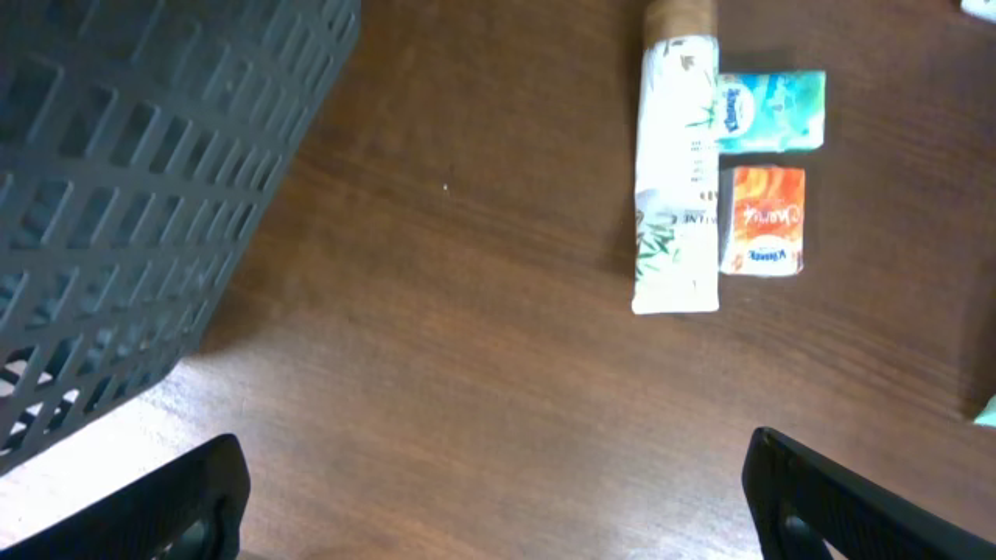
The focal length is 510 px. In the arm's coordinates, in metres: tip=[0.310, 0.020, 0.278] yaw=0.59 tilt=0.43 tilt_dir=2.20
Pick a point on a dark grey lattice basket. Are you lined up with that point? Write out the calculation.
Dark grey lattice basket: at (164, 92)
Where the gripper would land: (504, 315)
Offset right in the picture ≈ -0.135 m
Offset up in the picture ≈ 0.104 m
Picture right, in the arm's axes = (cos(yaw), sin(yaw)) = (cos(0.59), sin(0.59)) = (0.831, 0.556)
Picture up, in the arm's axes = (-sin(yaw), cos(yaw)) = (-0.556, 0.831)
Move = offset right × picture right + offset up × picture up = -0.135 × (0.831, 0.556) + 0.104 × (-0.556, 0.831) = (-0.170, 0.011) m
Target = tip + move = (0.310, 0.020) + (-0.170, 0.011) = (0.140, 0.031) m
Distance to move = √((-0.170)² + 0.011²) = 0.170 m
Lined up (within 0.02 m)? 0.170 ≥ 0.02, so no
